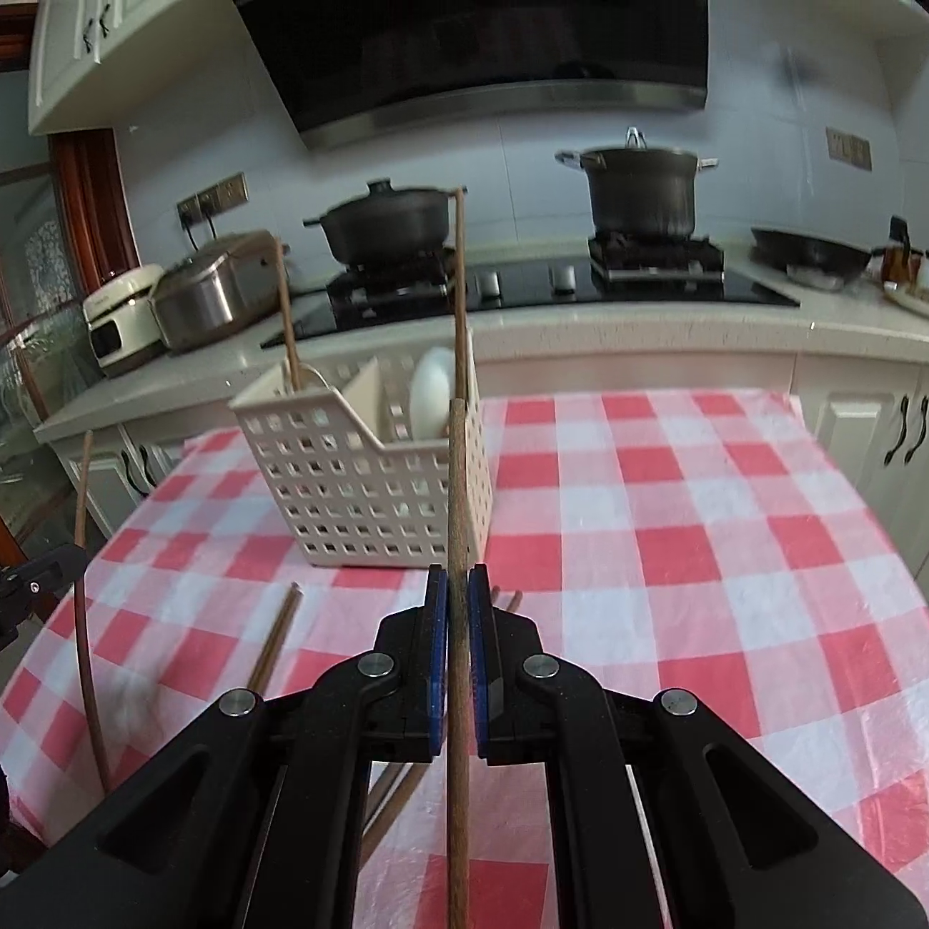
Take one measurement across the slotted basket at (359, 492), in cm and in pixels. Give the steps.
Real size: about 16.0 cm
Opposite edges: (338, 565), (342, 352)
Size in pixels = sqrt((342 - 338)^2 + (565 - 352)^2) = 213 px
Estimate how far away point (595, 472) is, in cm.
38.0
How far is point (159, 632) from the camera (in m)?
0.292
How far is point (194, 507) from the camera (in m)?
0.449
